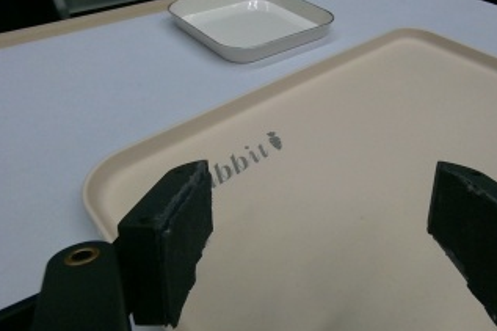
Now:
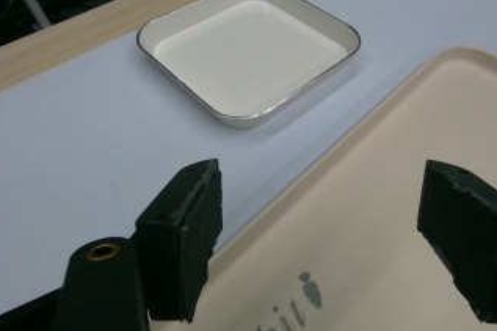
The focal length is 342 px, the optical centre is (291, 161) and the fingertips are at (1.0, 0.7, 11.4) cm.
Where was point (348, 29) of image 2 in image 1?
[326, 12]
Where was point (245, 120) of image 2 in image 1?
[240, 53]
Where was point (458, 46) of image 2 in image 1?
[409, 27]
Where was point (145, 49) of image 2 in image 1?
[175, 14]
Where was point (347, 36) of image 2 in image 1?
[324, 17]
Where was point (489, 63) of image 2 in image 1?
[435, 41]
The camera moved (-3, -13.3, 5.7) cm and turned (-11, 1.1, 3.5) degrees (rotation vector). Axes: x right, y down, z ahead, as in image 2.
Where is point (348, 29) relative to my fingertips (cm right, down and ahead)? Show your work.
In image 1: (326, 12)
Lens distortion: small
Without the rotation = (326, 12) rotated by (11, -1.1, -3.5) degrees = (311, -76)
Shift in y = -76 − 29 = -105 px
Pixels from centre = -76 − 161 = -237 px
Depth = (focal length × move down − pixels from centre × move ahead) ÷ shift = (342 × (-13.3) − (-237) × 5.7) ÷ (-105) = (-4548.6 − (-1350.9)) ÷ (-105) = -3197.7 ÷ (-105) = 30.5 cm
Right of the camera = (x − centre x) × depth ÷ focal length = (348 − 291) × 30.5 ÷ 342 = 5.1 cm
Down from the camera = (y − centre y) × depth ÷ focal length = (29 − 161) × 30.5 ÷ 342 = -11.8 cm
Offset = (right, down, depth) − fingertips = (5.1, -11.8, 30.5) − (1.0, 0.7, 11.4) = (4.1, -12.5, 19.1) cm
If I closed now, would that point be between the fingertips? no
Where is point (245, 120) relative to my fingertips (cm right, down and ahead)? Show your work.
In image 1: (240, 53)
Lens distortion: small
Without the rotation = (240, 53) rotated by (11, -1.1, -3.5) degrees = (219, -21)
Shift in y = -21 − 120 = -141 px
Pixels from centre = -21 − 161 = -182 px
Depth = (focal length × move down − pixels from centre × move ahead) ÷ shift = (342 × (-13.3) − (-182) × 5.7) ÷ (-141) = (-4548.6 − (-1037.4)) ÷ (-141) = -3511.2 ÷ (-141) = 24.9 cm
Right of the camera = (x − centre x) × depth ÷ focal length = (245 − 291) × 24.9 ÷ 342 = -3.3 cm
Down from the camera = (y − centre y) × depth ÷ focal length = (120 − 161) × 24.9 ÷ 342 = -3.0 cm
Offset = (right, down, depth) − fingertips = (-3.3, -3.0, 24.9) − (1.0, 0.7, 11.4) = (-4.3, -3.7, 13.5) cm
If I closed now, would that point be between the fingertips? no
